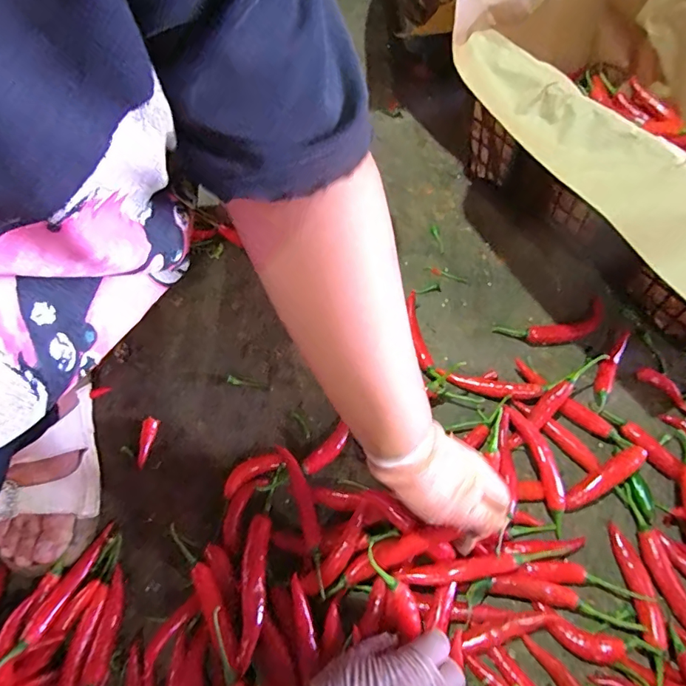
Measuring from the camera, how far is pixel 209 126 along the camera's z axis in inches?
8.12

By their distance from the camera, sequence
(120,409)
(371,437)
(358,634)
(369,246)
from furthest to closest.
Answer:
(120,409) > (358,634) > (371,437) > (369,246)

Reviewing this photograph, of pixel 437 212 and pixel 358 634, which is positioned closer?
pixel 358 634

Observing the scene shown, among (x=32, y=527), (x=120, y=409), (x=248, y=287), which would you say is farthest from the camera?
(x=248, y=287)

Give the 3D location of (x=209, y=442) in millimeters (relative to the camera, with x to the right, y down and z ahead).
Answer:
(-157, 117, 541)

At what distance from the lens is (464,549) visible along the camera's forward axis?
0.40 m

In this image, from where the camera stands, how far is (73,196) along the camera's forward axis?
0.17 metres

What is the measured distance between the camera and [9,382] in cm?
21.3

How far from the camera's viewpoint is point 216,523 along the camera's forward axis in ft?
1.59

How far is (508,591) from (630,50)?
0.74 metres

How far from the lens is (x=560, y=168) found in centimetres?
44.9

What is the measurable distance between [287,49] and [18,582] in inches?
22.50

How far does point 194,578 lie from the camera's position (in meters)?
0.45

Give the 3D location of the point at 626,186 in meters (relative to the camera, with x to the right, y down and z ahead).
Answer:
(0.260, -0.144, 0.421)

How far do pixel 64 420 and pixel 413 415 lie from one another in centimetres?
38.6

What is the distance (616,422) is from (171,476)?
0.51 m

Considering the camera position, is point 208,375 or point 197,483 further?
point 208,375

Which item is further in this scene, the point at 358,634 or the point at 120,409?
the point at 120,409

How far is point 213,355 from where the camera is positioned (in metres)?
0.60

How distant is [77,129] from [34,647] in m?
0.48

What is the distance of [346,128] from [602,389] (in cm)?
43.7

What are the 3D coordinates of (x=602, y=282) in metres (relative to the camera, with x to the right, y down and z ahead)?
(0.341, -0.079, 0.602)

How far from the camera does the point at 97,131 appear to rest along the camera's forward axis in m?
0.17
